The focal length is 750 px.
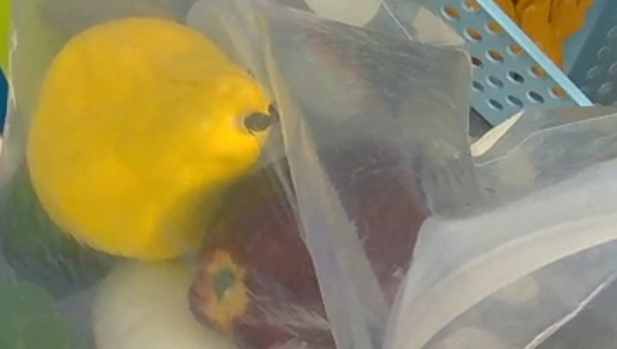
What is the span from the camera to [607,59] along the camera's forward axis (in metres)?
0.401

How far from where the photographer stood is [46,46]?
28.7 cm

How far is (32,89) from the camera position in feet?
0.926

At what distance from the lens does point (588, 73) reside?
0.404 meters

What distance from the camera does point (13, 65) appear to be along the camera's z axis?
0.285 metres

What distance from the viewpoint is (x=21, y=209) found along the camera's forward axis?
0.905 ft

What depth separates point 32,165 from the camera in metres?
0.266

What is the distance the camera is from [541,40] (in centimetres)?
40.1

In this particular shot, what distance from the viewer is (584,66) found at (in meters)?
0.409
